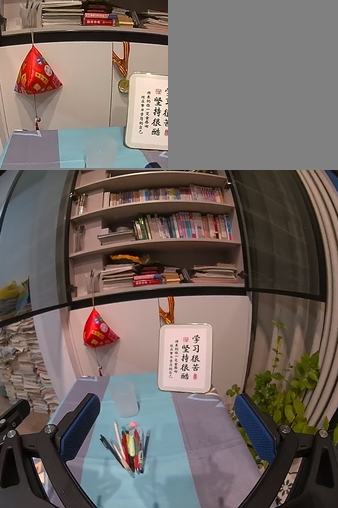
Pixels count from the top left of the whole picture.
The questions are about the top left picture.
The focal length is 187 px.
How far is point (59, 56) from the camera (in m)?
0.783
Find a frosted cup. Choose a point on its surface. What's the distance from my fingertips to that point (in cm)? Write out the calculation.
Where the fingertips would meet: pixel (67, 159), depth ≈ 13.1 cm
Frosted cup: pixel (99, 159), depth ≈ 41.6 cm
Forward = object depth − fingertip depth = 41.6 − 13.1 = 28.5 cm
Right of the fingertips ≈ 7.2 cm
Down from the fingertips ≈ 7.6 cm
Distance = √(forward² + right² + down²) = √(28.5² + 7.2² + 7.6²) = 30.4 cm
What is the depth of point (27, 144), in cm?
59.9
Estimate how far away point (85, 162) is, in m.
0.463
